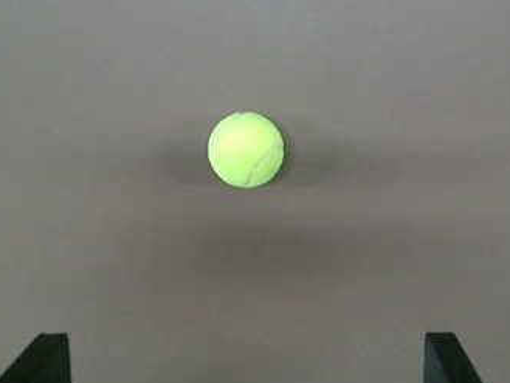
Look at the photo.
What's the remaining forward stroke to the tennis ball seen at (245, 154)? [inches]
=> 13.6in
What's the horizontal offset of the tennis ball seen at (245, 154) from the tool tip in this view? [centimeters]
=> left by 2.5cm
